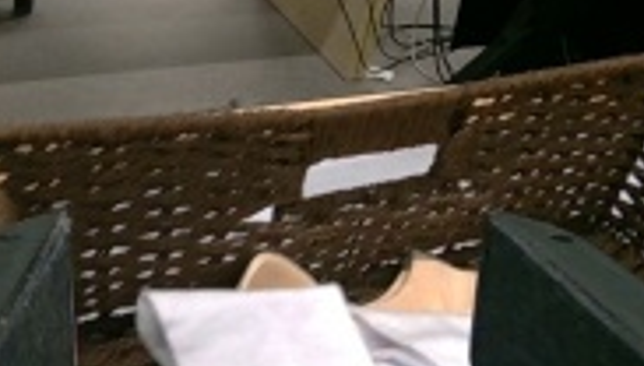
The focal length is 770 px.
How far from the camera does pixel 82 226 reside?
0.315 m

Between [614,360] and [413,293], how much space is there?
0.333 m

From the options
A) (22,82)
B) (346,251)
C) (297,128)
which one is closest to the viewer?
(297,128)

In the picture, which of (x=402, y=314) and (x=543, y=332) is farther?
(x=402, y=314)

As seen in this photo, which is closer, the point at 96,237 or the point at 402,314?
the point at 96,237

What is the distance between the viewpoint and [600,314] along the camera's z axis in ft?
0.270

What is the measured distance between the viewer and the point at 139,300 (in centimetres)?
31.8

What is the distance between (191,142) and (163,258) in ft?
0.198

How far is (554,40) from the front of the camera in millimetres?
1714

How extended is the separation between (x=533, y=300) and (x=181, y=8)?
2132 mm

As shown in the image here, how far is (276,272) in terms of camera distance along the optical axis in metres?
0.363

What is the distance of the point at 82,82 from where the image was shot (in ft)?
5.626

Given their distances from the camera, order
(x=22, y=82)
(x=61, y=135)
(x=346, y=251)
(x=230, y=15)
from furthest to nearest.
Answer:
(x=230, y=15)
(x=22, y=82)
(x=346, y=251)
(x=61, y=135)

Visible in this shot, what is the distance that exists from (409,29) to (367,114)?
174.1 cm

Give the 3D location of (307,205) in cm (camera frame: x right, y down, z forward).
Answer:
(-0.8, 1.1, 37.3)

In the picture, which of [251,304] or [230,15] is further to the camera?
[230,15]

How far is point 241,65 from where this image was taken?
1.910m

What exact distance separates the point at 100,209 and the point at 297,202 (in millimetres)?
97

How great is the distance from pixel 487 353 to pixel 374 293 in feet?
1.034

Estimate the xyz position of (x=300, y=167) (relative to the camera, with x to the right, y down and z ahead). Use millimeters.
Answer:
(-11, -7, 358)

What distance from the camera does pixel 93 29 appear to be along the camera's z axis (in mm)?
1934

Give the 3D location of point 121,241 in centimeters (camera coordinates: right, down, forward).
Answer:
(-8.9, 2.6, 32.8)

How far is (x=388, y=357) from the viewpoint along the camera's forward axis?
1.088 feet
